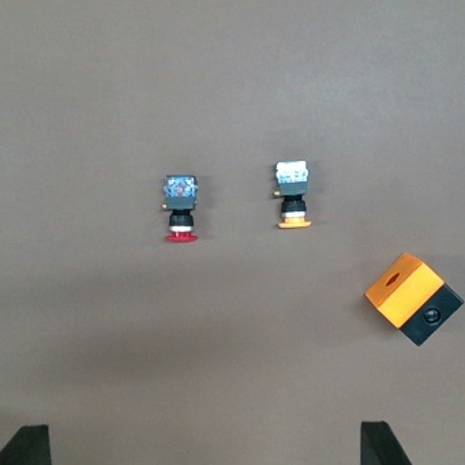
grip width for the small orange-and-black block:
8.4 cm
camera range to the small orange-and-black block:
57.3 cm
